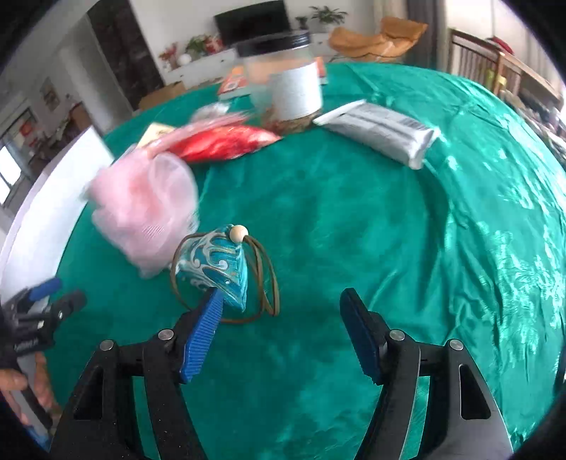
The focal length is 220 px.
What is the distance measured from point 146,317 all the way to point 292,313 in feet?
0.38

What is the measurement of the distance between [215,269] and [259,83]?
0.654ft

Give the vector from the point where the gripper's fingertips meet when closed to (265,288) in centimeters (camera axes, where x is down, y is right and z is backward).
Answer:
(-0.1, -1.1, -0.9)

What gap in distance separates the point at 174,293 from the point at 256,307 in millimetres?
67

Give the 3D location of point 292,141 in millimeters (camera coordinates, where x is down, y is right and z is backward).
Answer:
(-102, 13, -225)

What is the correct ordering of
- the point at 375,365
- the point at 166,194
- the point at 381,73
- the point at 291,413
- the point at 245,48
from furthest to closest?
the point at 381,73 > the point at 245,48 > the point at 166,194 > the point at 291,413 > the point at 375,365

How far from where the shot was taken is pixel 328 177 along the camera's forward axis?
0.598ft

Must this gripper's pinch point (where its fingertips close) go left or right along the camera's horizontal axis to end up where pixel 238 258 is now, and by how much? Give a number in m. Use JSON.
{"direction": "left", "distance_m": 0.024}

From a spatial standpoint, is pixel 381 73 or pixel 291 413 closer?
pixel 291 413

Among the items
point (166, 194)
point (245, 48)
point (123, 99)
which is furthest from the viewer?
point (123, 99)

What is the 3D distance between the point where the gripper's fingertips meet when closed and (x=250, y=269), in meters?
0.03

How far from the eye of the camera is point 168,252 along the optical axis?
0.474ft

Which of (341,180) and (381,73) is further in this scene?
(381,73)

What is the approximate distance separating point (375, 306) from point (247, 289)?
0.08 meters

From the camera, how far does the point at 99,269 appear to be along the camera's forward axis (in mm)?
179

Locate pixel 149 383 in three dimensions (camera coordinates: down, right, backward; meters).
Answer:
(0.045, -0.040, -0.046)

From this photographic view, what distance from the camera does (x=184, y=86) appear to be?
219.9cm

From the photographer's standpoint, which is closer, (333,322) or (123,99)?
(333,322)

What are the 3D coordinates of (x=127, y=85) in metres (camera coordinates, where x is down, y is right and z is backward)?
(-2.244, -2.307, -2.092)

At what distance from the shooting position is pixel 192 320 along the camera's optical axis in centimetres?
8.1

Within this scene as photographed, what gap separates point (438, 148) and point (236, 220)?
226mm

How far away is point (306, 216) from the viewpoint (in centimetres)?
16.4

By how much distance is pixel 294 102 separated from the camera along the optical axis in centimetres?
20.6

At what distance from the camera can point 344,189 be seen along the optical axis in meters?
0.17

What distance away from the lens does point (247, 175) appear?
20.6 centimetres

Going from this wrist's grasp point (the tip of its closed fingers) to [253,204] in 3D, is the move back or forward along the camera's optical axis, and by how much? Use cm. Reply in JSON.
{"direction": "forward", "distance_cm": 5.3}

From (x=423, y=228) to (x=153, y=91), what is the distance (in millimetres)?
3559
